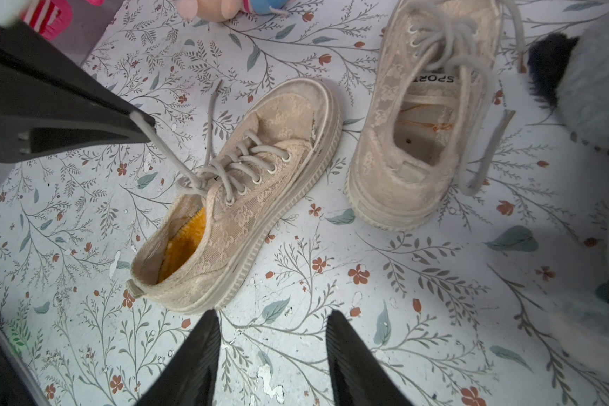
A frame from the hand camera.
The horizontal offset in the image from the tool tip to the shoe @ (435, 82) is 124 mm to the right.
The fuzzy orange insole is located 147 mm from the end effector's fingertips.
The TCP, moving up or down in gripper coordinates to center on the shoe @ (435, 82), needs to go 77 mm up.
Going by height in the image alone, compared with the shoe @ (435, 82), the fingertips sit lower.
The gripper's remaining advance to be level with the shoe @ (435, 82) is 135 mm.
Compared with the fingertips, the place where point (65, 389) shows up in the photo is lower.
